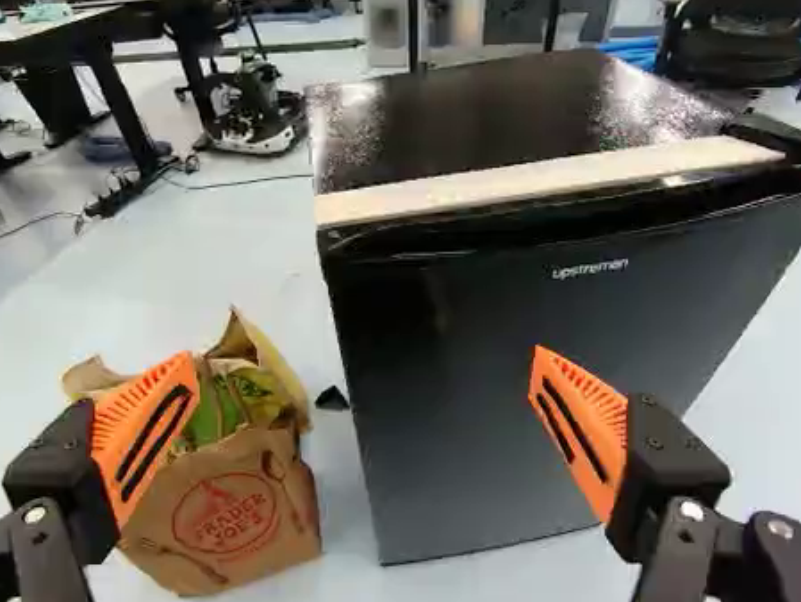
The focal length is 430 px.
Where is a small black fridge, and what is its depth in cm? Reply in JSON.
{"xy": [566, 204], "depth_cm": 34.4}
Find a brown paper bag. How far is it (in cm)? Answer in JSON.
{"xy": [225, 517], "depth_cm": 75.2}
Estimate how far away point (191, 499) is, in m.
0.72
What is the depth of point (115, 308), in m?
1.49
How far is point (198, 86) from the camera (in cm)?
232.9
